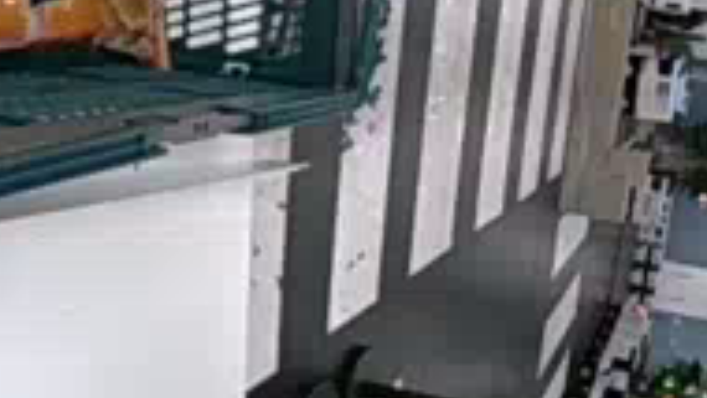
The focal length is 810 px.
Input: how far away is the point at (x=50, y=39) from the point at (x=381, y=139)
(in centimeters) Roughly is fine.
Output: 247 cm.
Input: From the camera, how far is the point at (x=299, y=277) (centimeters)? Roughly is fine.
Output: 250 cm.
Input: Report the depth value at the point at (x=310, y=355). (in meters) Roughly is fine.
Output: 2.66 m.
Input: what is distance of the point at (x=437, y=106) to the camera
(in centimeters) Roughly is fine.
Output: 336 cm.
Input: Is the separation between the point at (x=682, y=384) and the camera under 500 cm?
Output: No.
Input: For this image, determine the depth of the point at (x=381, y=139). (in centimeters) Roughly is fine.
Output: 288 cm.
